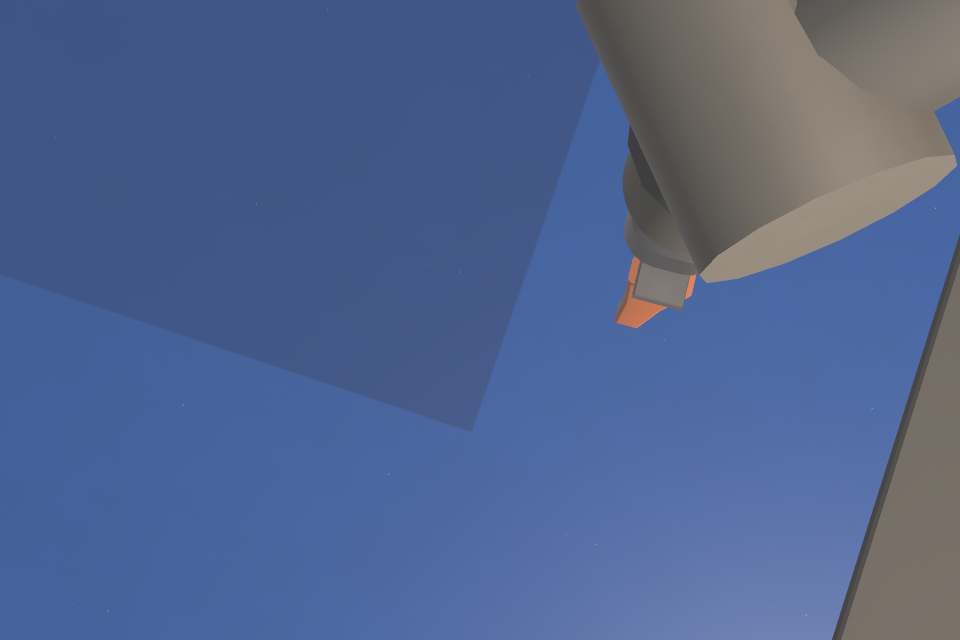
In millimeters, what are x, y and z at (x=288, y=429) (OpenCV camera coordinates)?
(-134, 77, 2083)

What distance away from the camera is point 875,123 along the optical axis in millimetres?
1047

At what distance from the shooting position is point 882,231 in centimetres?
211.2

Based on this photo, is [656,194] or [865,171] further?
[656,194]

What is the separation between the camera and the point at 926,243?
2.11 m

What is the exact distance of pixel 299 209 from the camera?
2.12m

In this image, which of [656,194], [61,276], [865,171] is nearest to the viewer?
[865,171]

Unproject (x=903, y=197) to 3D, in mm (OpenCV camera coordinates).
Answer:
(158, -46, 1108)

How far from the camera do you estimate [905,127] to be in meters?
1.05

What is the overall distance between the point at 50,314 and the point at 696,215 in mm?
1102

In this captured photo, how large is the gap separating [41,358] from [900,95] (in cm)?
114.1

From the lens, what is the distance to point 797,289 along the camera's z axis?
210.3 centimetres

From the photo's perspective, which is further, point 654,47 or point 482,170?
point 482,170

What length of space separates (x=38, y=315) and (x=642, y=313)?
0.87 m

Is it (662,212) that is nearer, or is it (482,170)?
(662,212)

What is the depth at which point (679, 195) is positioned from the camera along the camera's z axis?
3.525 feet

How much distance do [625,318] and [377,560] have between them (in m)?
0.76

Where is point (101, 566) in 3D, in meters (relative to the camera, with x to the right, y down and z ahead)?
(-0.263, 0.171, 2.063)

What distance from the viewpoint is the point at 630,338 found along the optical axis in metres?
2.10

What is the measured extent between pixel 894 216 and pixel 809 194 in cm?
109.2

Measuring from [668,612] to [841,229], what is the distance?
3.178ft

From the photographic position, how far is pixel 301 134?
2126mm

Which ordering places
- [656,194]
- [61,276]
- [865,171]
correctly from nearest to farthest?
1. [865,171]
2. [656,194]
3. [61,276]
